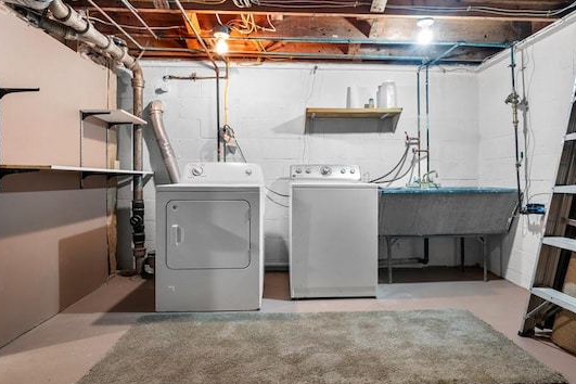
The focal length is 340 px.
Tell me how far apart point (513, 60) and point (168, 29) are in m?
3.26

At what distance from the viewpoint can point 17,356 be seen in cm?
197

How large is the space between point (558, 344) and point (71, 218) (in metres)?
3.43

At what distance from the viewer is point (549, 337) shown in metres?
2.03

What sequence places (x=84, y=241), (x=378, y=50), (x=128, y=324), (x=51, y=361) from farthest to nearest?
(x=378, y=50) > (x=84, y=241) > (x=128, y=324) > (x=51, y=361)

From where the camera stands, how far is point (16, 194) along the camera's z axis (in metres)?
2.14

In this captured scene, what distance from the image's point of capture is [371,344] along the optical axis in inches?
78.3

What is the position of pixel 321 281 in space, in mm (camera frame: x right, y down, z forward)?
(279, 727, 2775)

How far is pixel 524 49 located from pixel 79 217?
4.12 m

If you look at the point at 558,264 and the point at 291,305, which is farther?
the point at 291,305

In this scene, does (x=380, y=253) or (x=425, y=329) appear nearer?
(x=425, y=329)

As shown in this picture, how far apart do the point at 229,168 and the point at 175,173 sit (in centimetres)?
67

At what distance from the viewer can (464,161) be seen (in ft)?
12.2

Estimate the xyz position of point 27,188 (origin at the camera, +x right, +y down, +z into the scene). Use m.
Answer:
(-1.67, -0.03, 2.23)

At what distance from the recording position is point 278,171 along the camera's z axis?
366 centimetres

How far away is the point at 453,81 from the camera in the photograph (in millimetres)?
3658

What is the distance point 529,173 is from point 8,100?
3.90m

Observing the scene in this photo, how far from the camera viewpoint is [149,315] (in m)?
2.50

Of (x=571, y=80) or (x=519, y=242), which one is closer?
(x=571, y=80)

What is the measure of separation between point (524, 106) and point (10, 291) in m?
4.10

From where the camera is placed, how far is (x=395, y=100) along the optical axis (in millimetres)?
3390

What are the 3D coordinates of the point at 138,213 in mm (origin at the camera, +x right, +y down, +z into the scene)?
(-1499, 207, 3456)

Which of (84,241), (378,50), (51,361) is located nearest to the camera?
(51,361)
